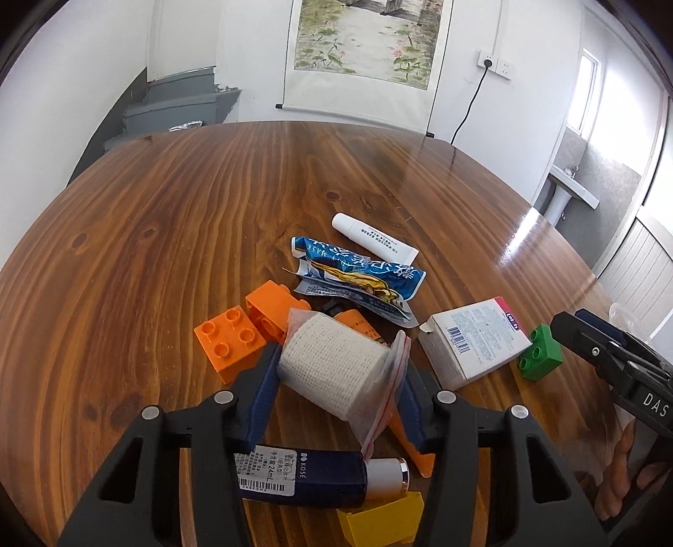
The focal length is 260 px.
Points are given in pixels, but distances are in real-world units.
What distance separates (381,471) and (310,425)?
0.152 feet

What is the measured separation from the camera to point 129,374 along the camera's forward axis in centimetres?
11.7

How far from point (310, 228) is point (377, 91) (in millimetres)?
1105

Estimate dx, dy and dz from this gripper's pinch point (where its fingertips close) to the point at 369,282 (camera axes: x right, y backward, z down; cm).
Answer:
(2.2, -1.9, -3.4)

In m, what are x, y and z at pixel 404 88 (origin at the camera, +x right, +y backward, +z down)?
(0.326, -0.894, -0.863)

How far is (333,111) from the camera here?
106.7cm

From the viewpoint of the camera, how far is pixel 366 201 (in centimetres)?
28.7

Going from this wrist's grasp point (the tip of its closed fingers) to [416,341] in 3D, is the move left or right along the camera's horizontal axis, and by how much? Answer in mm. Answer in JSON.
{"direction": "right", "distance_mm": 57}

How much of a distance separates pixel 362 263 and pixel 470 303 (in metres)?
0.109

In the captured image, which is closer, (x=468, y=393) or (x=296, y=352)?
(x=296, y=352)

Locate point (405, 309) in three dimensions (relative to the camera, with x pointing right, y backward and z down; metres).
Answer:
(0.047, -0.163, 0.018)

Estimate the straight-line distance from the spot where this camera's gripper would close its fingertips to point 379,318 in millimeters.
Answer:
55

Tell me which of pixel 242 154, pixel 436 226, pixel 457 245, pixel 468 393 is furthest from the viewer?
pixel 242 154

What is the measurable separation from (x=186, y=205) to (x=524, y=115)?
4.413 feet

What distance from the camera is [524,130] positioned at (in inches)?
31.48

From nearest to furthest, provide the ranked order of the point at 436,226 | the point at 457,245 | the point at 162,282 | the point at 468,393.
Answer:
the point at 468,393, the point at 162,282, the point at 457,245, the point at 436,226

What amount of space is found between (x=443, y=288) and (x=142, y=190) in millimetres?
378

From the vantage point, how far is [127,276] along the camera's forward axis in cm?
16.7

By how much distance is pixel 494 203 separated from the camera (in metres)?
0.363

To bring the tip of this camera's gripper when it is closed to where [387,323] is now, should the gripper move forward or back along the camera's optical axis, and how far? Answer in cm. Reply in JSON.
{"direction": "forward", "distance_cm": 4.1}

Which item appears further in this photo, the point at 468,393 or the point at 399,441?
the point at 468,393

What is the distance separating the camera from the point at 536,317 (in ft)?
0.633

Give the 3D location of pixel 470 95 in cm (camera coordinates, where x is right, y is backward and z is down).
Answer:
(61.6, -80.5, -82.4)

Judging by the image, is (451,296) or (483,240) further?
(483,240)

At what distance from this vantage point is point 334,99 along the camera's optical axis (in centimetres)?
102.0

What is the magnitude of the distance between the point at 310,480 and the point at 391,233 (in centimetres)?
21.9

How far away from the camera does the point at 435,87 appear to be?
33.02 inches
